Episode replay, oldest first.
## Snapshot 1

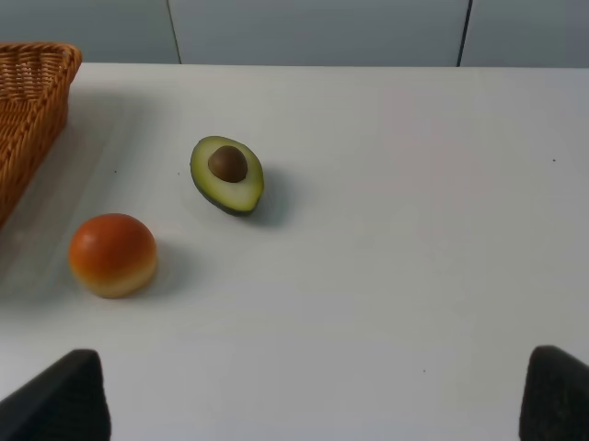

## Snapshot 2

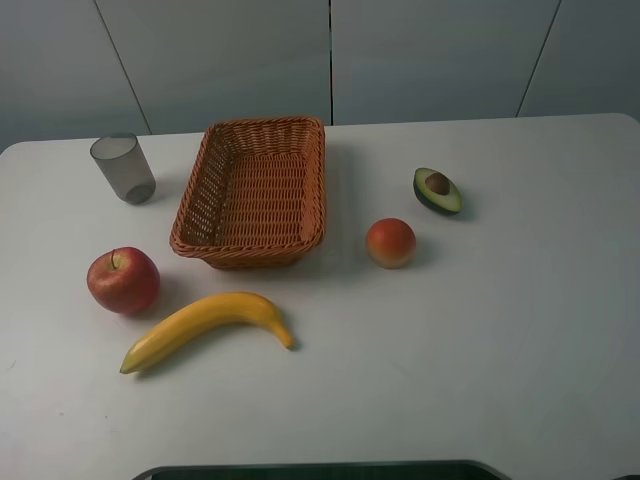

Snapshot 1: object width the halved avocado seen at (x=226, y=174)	7 centimetres.
